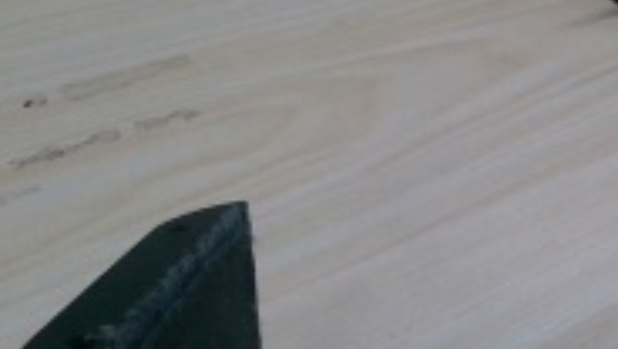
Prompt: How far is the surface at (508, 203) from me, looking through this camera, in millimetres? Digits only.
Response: 211

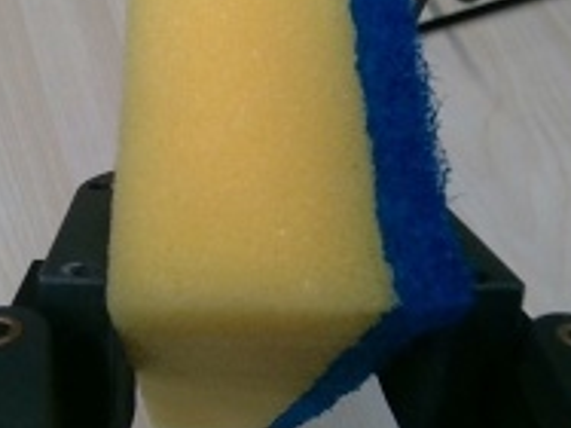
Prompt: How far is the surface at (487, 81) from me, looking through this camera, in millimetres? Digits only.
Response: 241

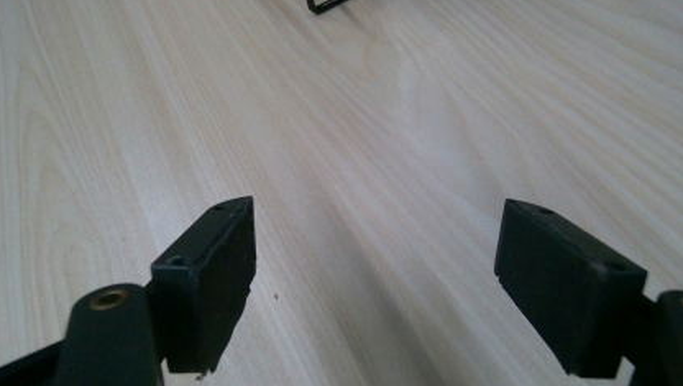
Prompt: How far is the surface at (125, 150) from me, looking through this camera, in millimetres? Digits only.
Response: 181

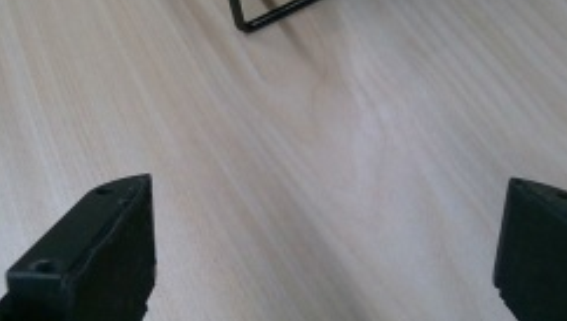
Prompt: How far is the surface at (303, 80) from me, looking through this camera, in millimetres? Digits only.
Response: 200

